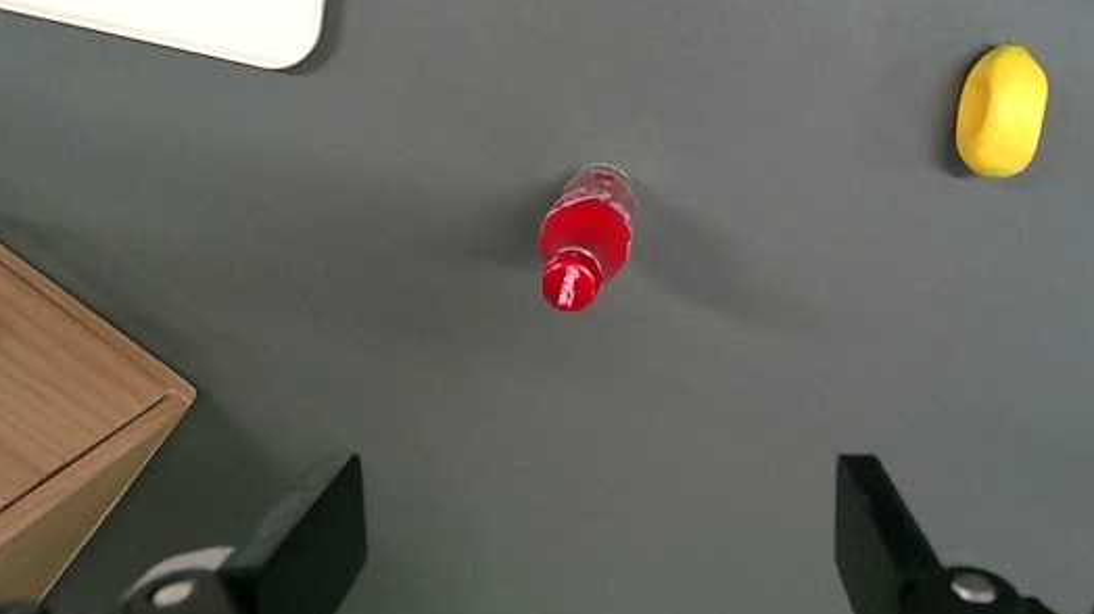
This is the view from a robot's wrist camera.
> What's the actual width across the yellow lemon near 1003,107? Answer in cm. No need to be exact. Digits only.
5
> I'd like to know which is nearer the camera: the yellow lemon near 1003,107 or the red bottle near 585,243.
red bottle
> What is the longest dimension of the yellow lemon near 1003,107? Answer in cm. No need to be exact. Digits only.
9
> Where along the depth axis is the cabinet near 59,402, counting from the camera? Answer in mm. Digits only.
518
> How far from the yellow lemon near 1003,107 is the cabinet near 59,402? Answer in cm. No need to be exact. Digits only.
63
